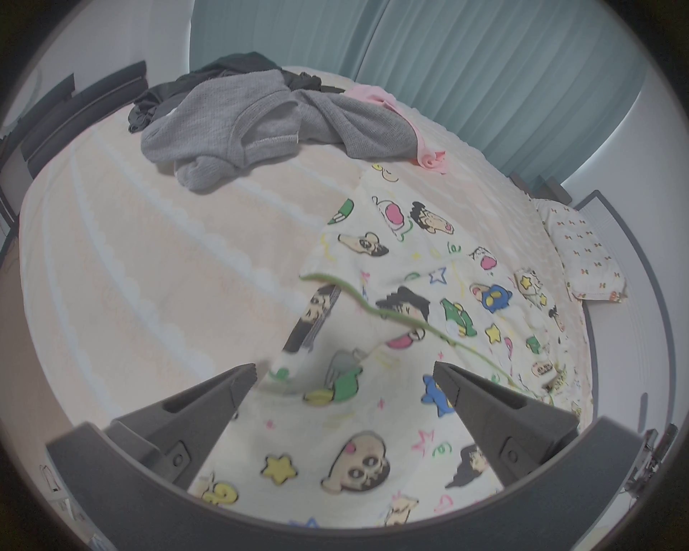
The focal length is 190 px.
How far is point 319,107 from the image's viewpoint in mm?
216

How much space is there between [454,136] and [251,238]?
109.1 centimetres

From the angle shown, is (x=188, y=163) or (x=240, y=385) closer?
(x=240, y=385)

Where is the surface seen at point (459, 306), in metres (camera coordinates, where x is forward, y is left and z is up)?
(0.173, -0.121, -0.033)

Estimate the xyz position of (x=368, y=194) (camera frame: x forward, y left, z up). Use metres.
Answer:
(0.207, -0.029, 0.094)

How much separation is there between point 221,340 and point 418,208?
251 mm

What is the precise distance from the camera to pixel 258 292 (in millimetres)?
132

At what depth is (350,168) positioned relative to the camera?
24.9 centimetres

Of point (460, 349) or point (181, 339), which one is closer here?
point (181, 339)

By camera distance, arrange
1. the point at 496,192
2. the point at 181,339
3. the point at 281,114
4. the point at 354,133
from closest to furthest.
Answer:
the point at 181,339
the point at 281,114
the point at 354,133
the point at 496,192

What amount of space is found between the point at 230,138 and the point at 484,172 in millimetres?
833

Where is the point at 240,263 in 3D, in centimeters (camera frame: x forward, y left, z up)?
(13.7, 8.3, 0.9)

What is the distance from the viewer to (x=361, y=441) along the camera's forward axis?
0.099 m

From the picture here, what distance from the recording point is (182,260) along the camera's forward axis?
121 mm

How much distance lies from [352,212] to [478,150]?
3.719ft

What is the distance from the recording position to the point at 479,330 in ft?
0.525

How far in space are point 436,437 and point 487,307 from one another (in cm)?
15.2

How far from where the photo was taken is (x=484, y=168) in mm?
610

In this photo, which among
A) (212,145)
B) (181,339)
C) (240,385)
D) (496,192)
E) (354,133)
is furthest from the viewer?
(496,192)

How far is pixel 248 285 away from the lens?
13.1 centimetres

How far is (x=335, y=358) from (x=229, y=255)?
11.6cm

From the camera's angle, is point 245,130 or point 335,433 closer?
point 335,433

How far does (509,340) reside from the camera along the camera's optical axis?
0.164m
